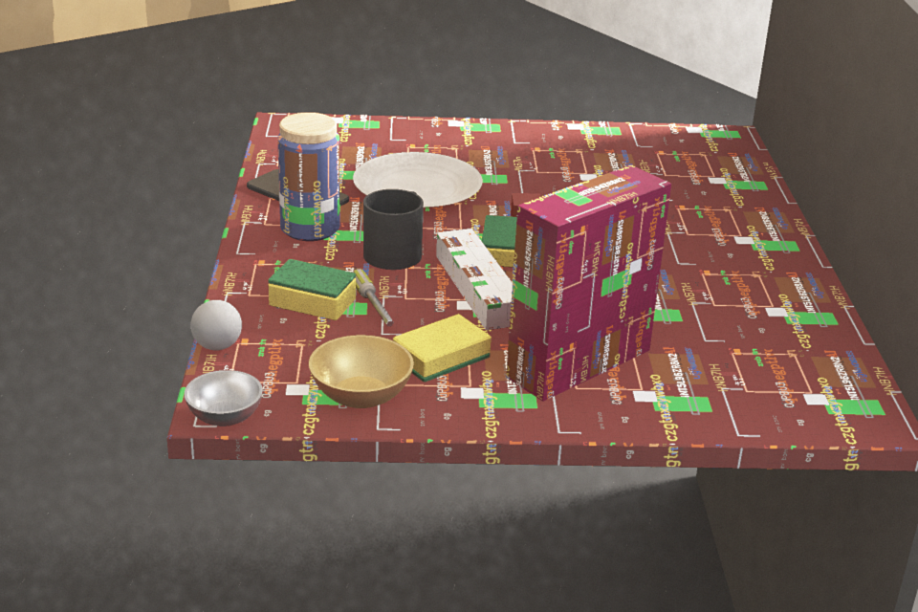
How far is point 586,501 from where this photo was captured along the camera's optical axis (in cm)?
246.1

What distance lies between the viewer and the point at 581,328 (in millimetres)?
1455

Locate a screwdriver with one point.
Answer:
(369,294)

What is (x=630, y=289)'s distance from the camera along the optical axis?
4.874ft

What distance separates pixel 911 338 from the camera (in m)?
1.481

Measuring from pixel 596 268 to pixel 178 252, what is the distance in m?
1.974

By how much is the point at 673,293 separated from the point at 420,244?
1.069 ft

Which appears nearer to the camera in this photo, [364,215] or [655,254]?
[655,254]

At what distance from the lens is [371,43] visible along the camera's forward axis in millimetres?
4560

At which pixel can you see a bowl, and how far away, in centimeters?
[360, 370], 148.7 centimeters

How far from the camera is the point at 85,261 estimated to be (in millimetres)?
3167

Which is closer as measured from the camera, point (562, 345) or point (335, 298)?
point (562, 345)

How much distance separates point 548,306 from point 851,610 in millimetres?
597

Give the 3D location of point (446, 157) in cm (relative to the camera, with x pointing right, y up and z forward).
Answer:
(-1.9, 21.8, 197.5)

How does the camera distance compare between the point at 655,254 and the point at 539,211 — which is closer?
the point at 539,211

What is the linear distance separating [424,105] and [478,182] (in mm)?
2236

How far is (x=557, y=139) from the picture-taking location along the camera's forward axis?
82.39 inches

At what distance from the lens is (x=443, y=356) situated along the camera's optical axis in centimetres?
148.6

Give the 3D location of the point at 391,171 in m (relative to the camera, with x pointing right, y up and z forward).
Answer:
(-0.098, 0.195, 1.948)
